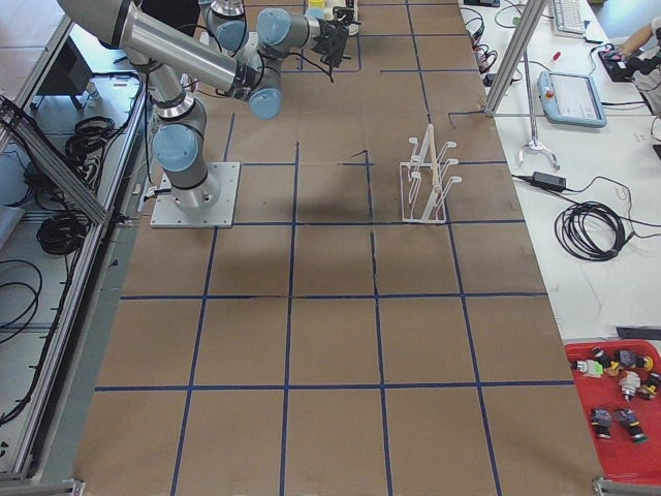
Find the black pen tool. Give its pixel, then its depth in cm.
(650, 333), 104.8 cm
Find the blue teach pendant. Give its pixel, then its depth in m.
(567, 98), 1.515 m
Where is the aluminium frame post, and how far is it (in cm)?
(529, 20), 110.1 cm
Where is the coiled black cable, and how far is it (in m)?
(589, 230), 1.231 m
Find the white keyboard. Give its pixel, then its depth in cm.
(578, 21), 177.0 cm
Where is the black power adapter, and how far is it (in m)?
(542, 179), 1.332 m
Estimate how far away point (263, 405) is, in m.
0.93
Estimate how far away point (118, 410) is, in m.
0.92
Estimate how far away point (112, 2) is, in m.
0.71
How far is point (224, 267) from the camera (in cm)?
111.4
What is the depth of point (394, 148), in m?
1.33
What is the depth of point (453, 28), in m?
1.69
